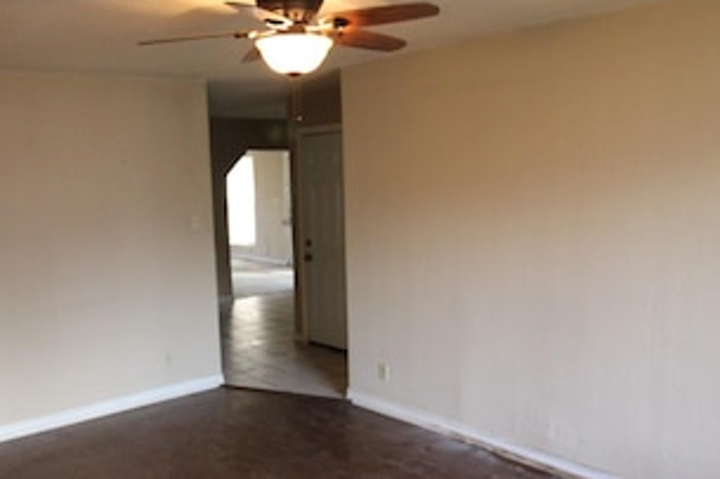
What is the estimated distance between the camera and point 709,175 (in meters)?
3.53

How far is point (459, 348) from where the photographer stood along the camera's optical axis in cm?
463

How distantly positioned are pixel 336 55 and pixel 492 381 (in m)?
2.18

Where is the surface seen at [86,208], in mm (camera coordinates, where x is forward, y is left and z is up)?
(4769, 1878, 210)

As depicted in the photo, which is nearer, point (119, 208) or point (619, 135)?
point (619, 135)

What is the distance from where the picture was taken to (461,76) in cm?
445

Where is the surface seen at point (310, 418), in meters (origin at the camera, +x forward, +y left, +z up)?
(4.95, 0.36, -1.24)

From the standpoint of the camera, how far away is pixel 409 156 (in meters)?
4.79

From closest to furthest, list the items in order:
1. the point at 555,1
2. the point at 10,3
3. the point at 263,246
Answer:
the point at 10,3 < the point at 555,1 < the point at 263,246

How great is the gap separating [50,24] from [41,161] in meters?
1.61

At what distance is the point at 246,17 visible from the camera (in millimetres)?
3245

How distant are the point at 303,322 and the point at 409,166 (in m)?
2.81

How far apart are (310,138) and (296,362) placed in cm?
202

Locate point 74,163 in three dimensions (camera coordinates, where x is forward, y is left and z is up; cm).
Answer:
(468, 192, 51)

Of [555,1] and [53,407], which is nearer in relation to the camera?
[555,1]

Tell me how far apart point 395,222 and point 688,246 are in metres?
1.83

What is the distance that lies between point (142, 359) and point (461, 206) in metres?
2.51

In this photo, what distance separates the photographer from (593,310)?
13.1 feet

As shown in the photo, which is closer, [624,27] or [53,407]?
[624,27]

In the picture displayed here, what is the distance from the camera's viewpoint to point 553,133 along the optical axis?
4074 mm

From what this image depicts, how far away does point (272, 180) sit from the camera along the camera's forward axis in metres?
12.9

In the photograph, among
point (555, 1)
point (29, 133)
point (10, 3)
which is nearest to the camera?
point (10, 3)

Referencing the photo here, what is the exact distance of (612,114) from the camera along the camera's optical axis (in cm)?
383
